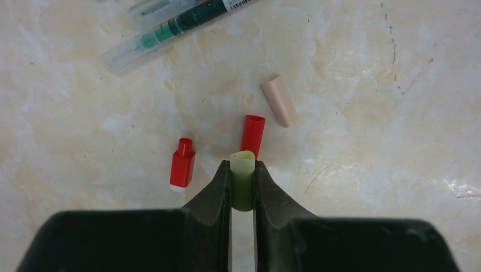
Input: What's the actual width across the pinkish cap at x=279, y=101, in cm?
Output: 1.3 centimeters
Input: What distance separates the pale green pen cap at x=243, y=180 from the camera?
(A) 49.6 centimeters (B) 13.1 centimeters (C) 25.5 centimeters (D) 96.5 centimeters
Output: B
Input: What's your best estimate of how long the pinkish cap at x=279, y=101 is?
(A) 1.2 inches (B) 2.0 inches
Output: A
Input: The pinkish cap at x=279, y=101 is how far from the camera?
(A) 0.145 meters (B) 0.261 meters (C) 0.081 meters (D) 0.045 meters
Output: A
